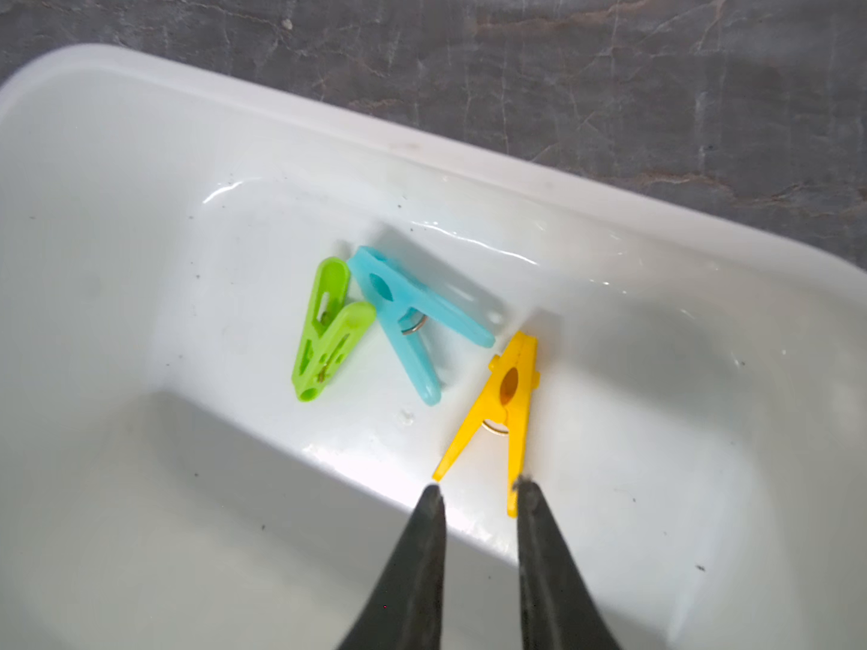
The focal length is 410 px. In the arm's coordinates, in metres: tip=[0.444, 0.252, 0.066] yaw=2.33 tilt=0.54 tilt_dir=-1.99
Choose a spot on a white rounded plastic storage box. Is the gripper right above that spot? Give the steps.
White rounded plastic storage box: pixel (76, 306)
Spot straight below the gripper: (504, 444)
Error right in the picture ≈ -0.141 m
Error up in the picture ≈ 0.043 m
Picture right, in the arm's axes = (cos(yaw), sin(yaw)) = (cos(2.33), sin(2.33)) = (-0.688, 0.725)
Picture up, in the arm's axes = (-sin(yaw), cos(yaw)) = (-0.725, -0.688)
Move = error right × picture right + error up × picture up = -0.141 × (-0.688, 0.725) + 0.043 × (-0.725, -0.688) = (0.066, -0.132) m
New position = tip + move = (0.444, 0.252) + (0.066, -0.132) = (0.510, 0.120) m
Length of the move = √(0.066² + (-0.132)²) = 0.148 m
Lined up (within 0.02 m)? 0.148 ≥ 0.02, so no
